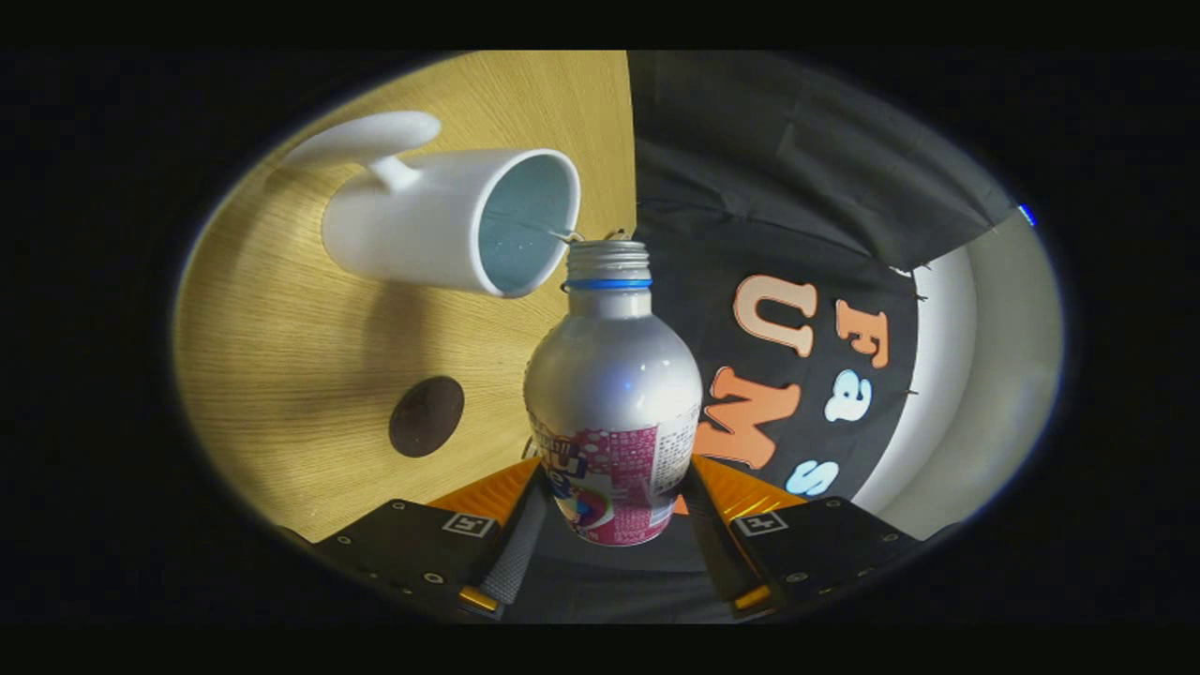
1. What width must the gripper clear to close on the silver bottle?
6.1 cm
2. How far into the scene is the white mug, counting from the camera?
6.7 cm
